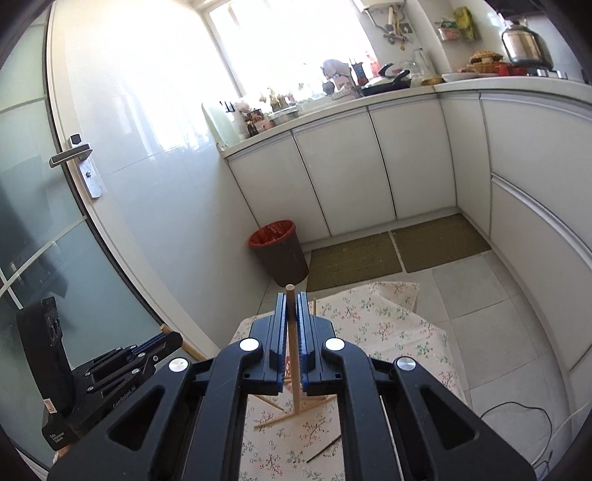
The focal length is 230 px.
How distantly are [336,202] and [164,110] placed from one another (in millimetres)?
996

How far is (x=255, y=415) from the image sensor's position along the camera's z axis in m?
0.42

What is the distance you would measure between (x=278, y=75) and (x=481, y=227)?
169.1 centimetres

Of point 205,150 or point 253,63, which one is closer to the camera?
point 205,150

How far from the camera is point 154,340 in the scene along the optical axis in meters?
0.17

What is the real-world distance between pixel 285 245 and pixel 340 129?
2.113 ft

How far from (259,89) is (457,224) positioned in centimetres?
168.3

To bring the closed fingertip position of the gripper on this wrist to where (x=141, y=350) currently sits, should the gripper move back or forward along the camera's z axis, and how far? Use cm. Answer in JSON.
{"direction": "forward", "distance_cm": 2.8}

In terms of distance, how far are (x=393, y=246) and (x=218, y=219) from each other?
3.021ft

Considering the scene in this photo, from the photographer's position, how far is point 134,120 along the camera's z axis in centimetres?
60.4

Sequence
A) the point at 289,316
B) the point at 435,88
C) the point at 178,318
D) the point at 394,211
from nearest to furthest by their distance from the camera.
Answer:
the point at 289,316, the point at 178,318, the point at 435,88, the point at 394,211

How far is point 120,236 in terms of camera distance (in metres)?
0.43

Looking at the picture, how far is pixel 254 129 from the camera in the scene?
149.1 centimetres

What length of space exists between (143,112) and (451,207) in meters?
1.63

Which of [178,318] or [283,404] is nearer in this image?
[283,404]

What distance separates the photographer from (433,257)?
968 millimetres

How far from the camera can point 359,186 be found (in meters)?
1.15

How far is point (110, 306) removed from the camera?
0.38 m

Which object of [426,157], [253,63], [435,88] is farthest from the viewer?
[253,63]

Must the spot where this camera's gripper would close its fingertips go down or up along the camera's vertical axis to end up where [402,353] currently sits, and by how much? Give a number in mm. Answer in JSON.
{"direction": "down", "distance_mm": 210}

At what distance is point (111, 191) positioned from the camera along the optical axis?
0.51 m

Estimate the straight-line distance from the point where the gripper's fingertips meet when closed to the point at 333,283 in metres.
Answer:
1.03

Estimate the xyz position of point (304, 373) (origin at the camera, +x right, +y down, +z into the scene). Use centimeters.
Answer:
(0.4, 4.5, 7.0)

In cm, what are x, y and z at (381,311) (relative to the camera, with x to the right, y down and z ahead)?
(23.8, 17.7, 55.5)

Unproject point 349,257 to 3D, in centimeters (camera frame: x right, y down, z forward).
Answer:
(31.9, 7.3, 125.1)

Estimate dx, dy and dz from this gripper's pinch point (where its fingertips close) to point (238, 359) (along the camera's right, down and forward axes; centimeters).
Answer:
(-1.9, 0.3, -6.0)

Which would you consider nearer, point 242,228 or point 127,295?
point 127,295
